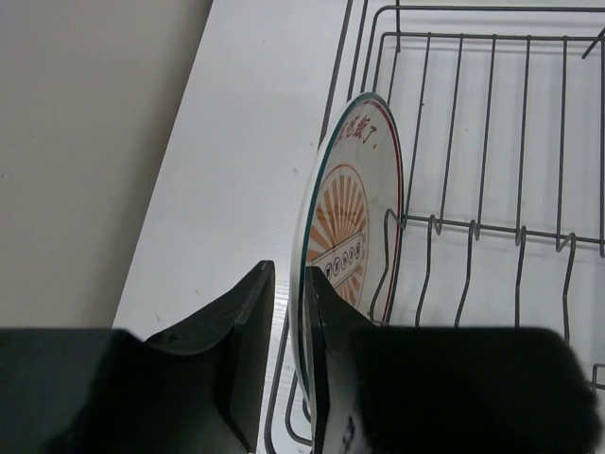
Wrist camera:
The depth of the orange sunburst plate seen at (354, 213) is 0.236 metres.
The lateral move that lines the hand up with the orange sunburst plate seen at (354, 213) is 0.039 metres right.
